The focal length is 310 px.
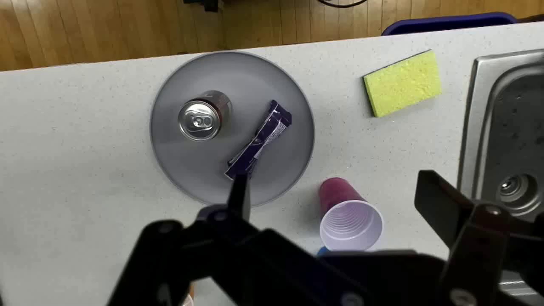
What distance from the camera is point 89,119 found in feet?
1.651

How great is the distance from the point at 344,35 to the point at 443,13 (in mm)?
405

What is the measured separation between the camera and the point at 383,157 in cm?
53.4

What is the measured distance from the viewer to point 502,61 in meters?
0.478

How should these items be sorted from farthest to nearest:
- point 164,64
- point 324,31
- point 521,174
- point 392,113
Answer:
point 324,31
point 521,174
point 392,113
point 164,64

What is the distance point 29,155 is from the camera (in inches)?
20.54

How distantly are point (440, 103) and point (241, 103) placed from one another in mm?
323

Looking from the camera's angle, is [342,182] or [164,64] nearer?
[164,64]

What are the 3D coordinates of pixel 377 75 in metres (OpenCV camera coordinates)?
(0.155, -0.112, 0.470)

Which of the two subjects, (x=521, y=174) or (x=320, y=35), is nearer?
(x=521, y=174)

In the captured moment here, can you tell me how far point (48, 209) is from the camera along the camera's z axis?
1.823 ft

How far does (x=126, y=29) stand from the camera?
4.143 ft

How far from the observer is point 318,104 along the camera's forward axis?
1.644ft

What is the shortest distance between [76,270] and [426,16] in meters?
1.431

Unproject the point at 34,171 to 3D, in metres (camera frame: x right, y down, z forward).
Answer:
(-0.412, 0.038, 0.531)

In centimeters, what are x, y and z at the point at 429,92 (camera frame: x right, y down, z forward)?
(23.8, -8.8, 47.8)

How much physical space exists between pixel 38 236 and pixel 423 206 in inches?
26.57

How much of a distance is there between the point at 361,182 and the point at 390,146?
80mm

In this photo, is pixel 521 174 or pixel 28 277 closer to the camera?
pixel 28 277

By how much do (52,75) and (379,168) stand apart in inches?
21.62

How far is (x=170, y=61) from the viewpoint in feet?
1.562

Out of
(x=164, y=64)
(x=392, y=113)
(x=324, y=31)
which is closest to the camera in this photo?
(x=164, y=64)

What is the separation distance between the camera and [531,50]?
0.477 metres
